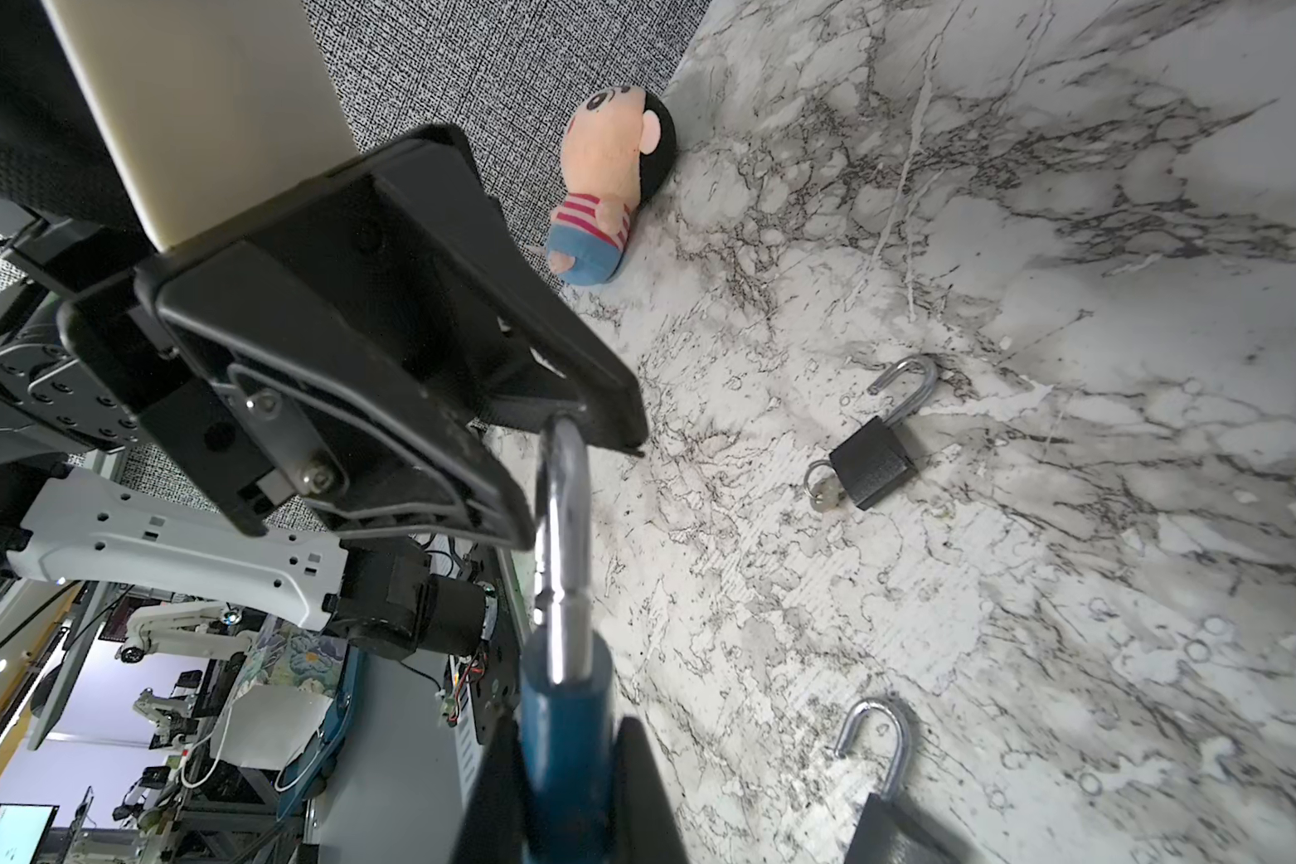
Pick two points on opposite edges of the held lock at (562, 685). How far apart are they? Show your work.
Physical span ≈ 1.2 cm
Opposite edges: (520, 685), (611, 685)
Span in pixels = 611 - 520 = 91 px
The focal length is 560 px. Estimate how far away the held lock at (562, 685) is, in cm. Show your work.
Depth = focal length * physical span / span in pixels = 560 * 1.2 / 91 = 7.4 cm
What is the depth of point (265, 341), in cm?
9.9
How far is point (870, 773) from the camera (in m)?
0.217
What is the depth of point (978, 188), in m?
0.261
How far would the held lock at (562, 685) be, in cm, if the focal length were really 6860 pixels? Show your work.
Depth = focal length * physical span / span in pixels = 6860 * 1.2 / 91 = 90.5 cm
